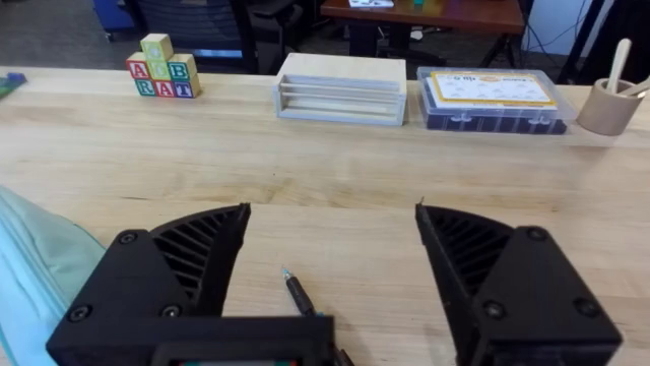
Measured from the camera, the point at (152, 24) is 143.2 cm away.
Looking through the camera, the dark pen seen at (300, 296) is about 31.3 cm away.
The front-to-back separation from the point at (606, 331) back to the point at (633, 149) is 39.7 cm.
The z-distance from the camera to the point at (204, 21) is 137.7 cm.
